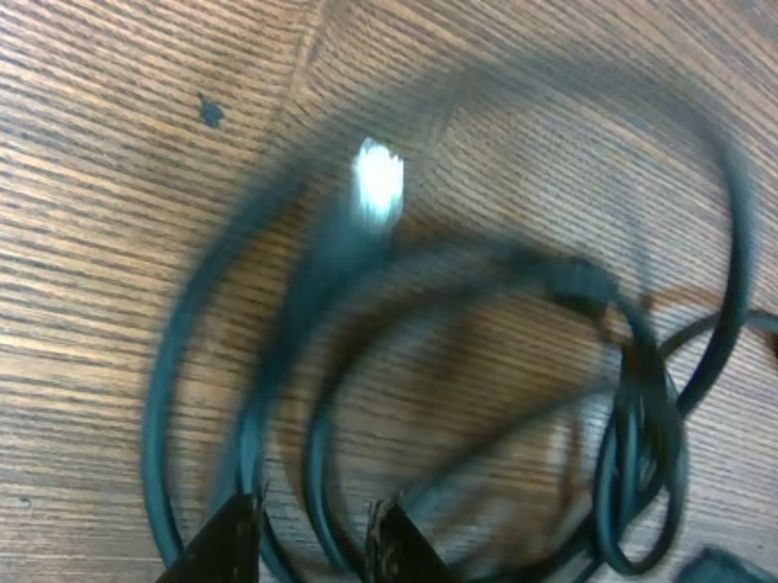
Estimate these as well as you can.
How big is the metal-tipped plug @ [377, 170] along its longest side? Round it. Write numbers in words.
Two centimetres
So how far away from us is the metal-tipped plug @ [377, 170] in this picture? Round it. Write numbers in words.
Thirteen centimetres
